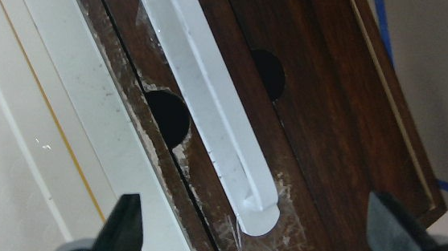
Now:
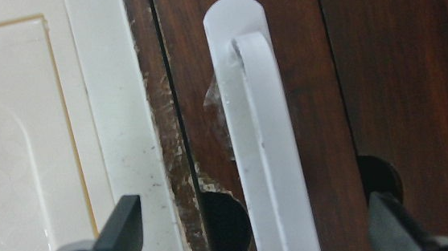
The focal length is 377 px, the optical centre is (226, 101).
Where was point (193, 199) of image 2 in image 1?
[141, 97]
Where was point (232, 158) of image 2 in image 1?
[165, 62]
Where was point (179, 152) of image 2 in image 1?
[124, 63]
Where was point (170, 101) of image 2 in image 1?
[110, 24]
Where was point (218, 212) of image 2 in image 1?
[162, 104]
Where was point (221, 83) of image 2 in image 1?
[147, 6]
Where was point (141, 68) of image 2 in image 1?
[81, 1]
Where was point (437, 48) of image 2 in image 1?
out of view
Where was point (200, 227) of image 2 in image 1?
[151, 117]
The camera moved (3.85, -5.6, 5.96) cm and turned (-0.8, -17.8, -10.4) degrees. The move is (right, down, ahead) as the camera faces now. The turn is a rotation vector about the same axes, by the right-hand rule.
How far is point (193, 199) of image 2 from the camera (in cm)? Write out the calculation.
Same point in image 1: (141, 97)
Lens distortion: small
Without the rotation = (141, 97) rotated by (0.8, 17.8, 10.4) degrees = (262, 87)
Parallax in y = 87 − 199 = -112 px
Pixels from centre = 87 − 101 = -14 px
Depth = (focal length × move down − pixels from centre × move ahead) / parallax = (377 × (-5.6) − (-14) × 5.96) / (-112) = (-2111.2 − (-83.44)) / (-112) = -2027.76 / (-112) = 18.1 cm
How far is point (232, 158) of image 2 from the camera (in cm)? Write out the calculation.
Same point in image 1: (165, 62)
Lens distortion: small
Without the rotation = (165, 62) rotated by (0.8, 17.8, 10.4) degrees = (291, 57)
Parallax in y = 57 − 158 = -101 px
Pixels from centre = 57 − 101 = -44 px
Depth = (focal length × move down − pixels from centre × move ahead) / parallax = (377 × (-5.6) − (-44) × 5.96) / (-101) = (-2111.2 − (-262.24)) / (-101) = -1848.96 / (-101) = 18.3 cm
